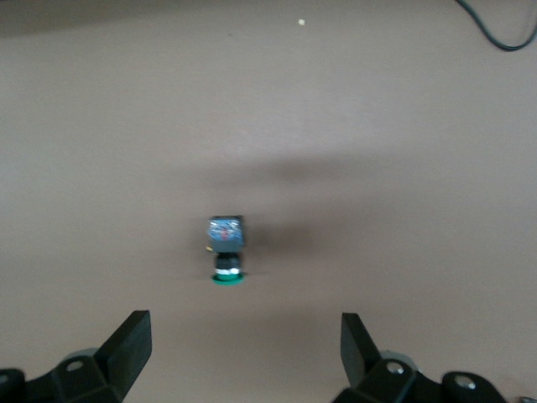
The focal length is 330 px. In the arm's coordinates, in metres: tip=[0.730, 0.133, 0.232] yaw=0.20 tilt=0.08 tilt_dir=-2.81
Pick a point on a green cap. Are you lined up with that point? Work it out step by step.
Green cap: pixel (228, 280)
Going straight down, the gripper lands at: (274, 227)
Offset right in the image ~ -0.053 m
Offset up in the image ~ -0.056 m
Image right, in the arm's axes = (cos(yaw), sin(yaw)) = (cos(0.20), sin(0.20)) = (0.980, 0.199)
Image up, in the arm's axes = (-sin(yaw), cos(yaw)) = (-0.199, 0.980)
Move = offset right * image right + offset up * image up = -0.053 * (0.980, 0.199) + (-0.056) * (-0.199, 0.980) = (-0.041, -0.065) m
Goal = tip + move = (0.730, 0.133) + (-0.041, -0.065) = (0.689, 0.068) m
Distance to move = sqrt((-0.041)**2 + (-0.065)**2) = 0.077 m
Lined up (within 0.02 m)? 0.077 >= 0.02, so no
